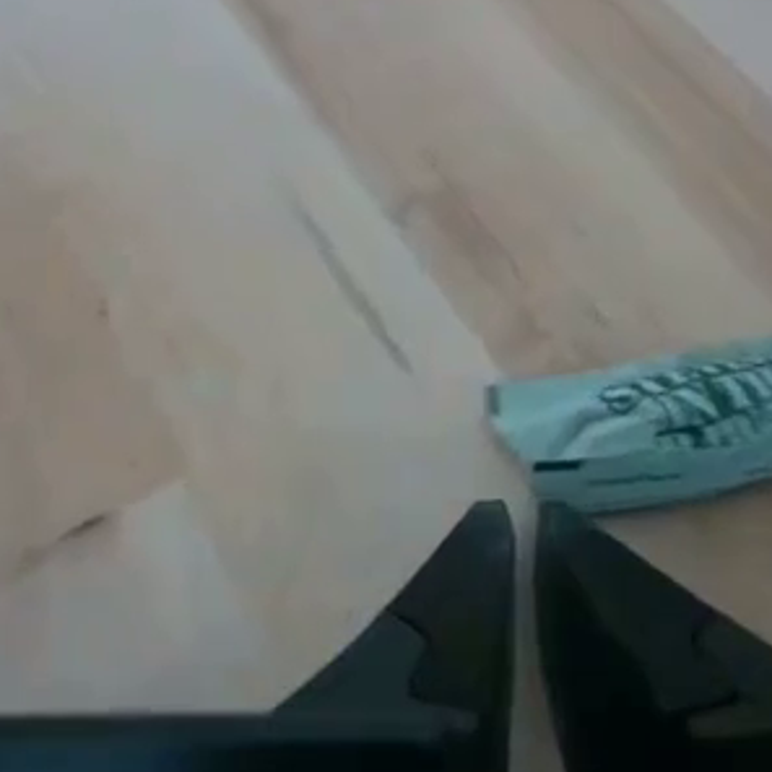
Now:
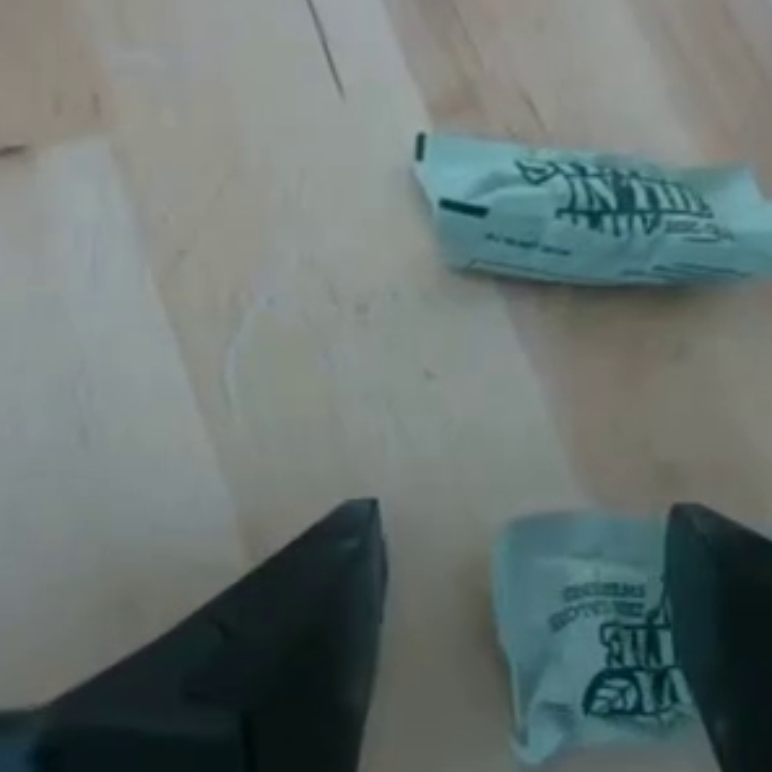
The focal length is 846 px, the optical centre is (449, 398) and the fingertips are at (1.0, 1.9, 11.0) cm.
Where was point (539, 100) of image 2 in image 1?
[603, 307]
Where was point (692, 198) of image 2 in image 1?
out of view
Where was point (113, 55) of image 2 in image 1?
[170, 392]
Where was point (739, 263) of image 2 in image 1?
out of view
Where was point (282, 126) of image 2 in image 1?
[350, 413]
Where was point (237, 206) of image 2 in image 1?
[326, 510]
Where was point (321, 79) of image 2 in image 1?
[376, 357]
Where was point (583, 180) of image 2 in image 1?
[673, 395]
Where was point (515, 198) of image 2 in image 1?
[608, 436]
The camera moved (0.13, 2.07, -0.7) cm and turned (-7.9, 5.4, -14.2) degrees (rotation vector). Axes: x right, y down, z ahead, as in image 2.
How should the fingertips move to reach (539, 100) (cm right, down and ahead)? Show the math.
In image 1: (603, 307)
Lens distortion: small
With the camera's turn undone = (603, 307) rotated by (7.9, -5.4, 14.2) degrees = (557, 221)
Parallax in y = 221 - 100 = 121 px
Pixels from centre = 221 - 398 = -177 px
Depth = (focal length * move down - pixels from centre * move ahead) / parallax = (846 * 2.07 - (-177) * (-0.7)) / 121 = (1751.22 - 123.9) / 121 = 1627.32 / 121 = 13.4 cm
Right of the camera = (x - centre x) * depth / focal length = (539 - 449) * 13.4 / 846 = 1.4 cm
Down from the camera = (y - centre y) * depth / focal length = (100 - 398) * 13.4 / 846 = -4.7 cm
From the fingertips = (right, down, depth) - fingertips = (1.4, -4.7, 13.4) - (1.0, 1.9, 11.0) = (0.4, -6.6, 2.4) cm
Would the fingertips close on that exact spot? no
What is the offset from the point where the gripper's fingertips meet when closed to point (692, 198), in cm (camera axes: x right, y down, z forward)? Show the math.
In image 1: out of view, so can't triangulate
Estimated depth ~ 12.7 cm
Right of the camera = (x - centre x) * depth / focal length = (692 - 449) * 12.7 / 846 = 3.6 cm
Down from the camera = (y - centre y) * depth / focal length = (198 - 398) * 12.7 / 846 = -3.0 cm
From the fingertips = (right, down, depth) - fingertips = (3.6, -3.0, 12.7) - (1.0, 1.9, 11.0) = (2.6, -4.9, 1.7) cm
Would the fingertips close on that exact spot? no
